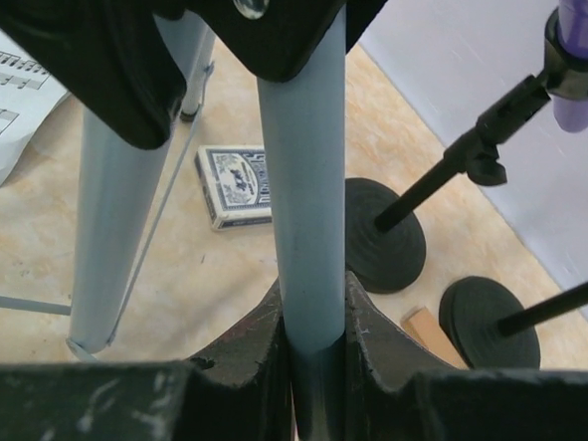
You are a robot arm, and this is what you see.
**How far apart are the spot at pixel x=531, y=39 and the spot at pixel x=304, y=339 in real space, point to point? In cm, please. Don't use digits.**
forty-seven centimetres

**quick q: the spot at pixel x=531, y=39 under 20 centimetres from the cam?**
no

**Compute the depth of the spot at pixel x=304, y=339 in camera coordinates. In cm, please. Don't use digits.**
ten centimetres

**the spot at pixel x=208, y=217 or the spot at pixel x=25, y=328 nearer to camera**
the spot at pixel x=25, y=328

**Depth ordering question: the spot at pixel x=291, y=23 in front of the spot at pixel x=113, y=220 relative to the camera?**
yes

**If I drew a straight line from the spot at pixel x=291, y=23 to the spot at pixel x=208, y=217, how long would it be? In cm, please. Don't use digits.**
twenty-eight centimetres

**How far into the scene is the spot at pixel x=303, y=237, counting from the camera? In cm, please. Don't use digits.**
nine centimetres

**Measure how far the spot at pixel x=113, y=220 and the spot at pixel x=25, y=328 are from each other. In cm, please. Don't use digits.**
fifteen centimetres

